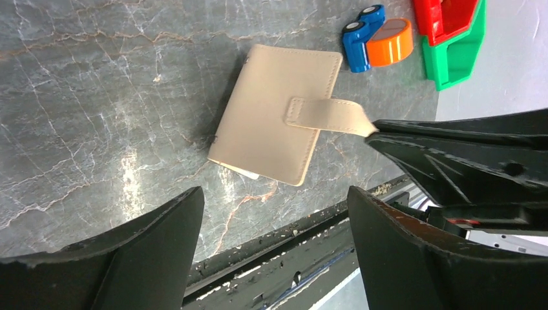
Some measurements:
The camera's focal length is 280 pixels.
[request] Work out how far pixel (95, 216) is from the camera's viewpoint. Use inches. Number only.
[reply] 7.4
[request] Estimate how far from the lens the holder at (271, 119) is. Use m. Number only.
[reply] 0.209
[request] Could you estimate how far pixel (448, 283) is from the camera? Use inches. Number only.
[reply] 2.4
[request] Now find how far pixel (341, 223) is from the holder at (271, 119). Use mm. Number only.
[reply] 288
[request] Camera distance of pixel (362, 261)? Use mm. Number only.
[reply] 121
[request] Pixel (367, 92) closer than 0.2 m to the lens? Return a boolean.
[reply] False
